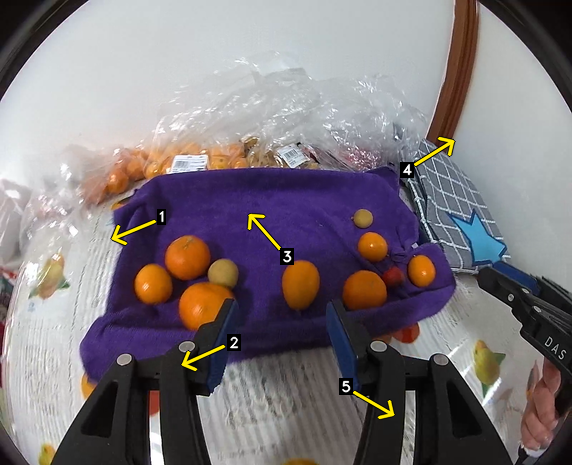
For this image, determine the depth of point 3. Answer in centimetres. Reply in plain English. Its depth is about 25.9 cm.
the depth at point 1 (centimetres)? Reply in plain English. Estimated at 21.5 cm.
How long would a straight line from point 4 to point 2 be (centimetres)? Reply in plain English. Somewhere around 75.2 cm.
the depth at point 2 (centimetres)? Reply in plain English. Point 2 sits about 6.4 cm away.
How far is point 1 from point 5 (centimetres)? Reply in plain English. Straight line: 30.2 cm.
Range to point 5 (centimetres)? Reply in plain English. Around 4.2 cm.
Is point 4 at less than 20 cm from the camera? no
